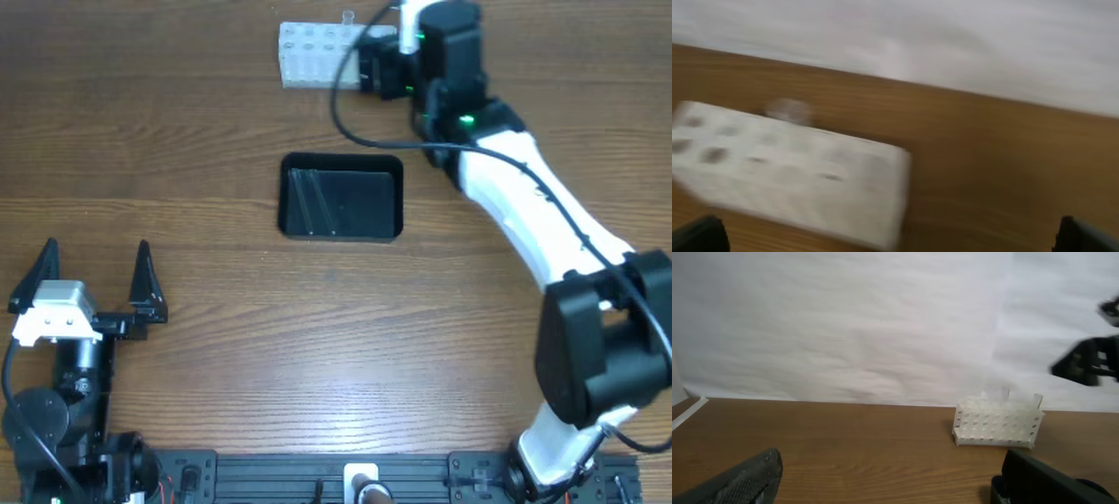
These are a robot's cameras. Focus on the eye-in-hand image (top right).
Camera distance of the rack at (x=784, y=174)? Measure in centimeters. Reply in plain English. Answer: Seen from the camera, the rack at (x=784, y=174) lies at a depth of 23.7cm.
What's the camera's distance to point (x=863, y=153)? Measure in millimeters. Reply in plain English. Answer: The z-distance from the camera to point (x=863, y=153) is 245mm.
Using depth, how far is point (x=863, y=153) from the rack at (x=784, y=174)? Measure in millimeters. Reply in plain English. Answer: The Euclidean distance from point (x=863, y=153) to the rack at (x=784, y=174) measures 57mm.
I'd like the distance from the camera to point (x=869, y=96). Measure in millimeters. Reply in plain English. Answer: Looking through the camera, point (x=869, y=96) is about 394mm away.
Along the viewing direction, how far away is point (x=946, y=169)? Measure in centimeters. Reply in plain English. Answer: Seen from the camera, point (x=946, y=169) lies at a depth of 34.2cm.
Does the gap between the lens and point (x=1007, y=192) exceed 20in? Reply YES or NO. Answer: NO
